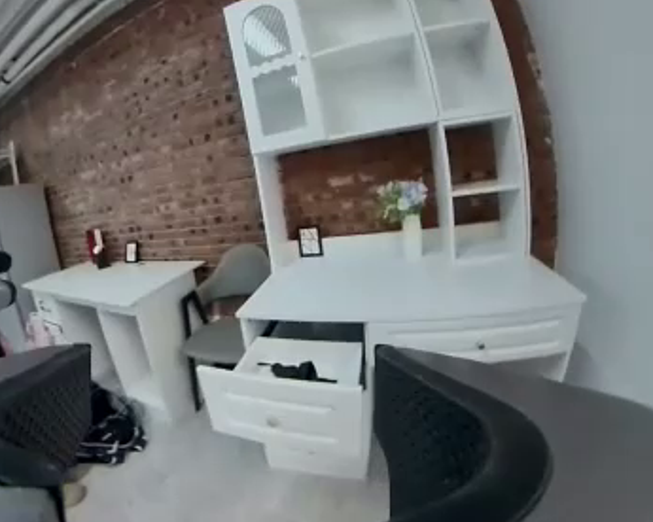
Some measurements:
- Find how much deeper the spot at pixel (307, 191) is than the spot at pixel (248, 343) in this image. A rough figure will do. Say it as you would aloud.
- Forty-three centimetres.
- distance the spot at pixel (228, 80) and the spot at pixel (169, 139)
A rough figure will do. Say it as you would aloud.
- Forty-nine centimetres.
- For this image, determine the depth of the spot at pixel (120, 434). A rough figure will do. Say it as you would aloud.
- One hundred eight centimetres.
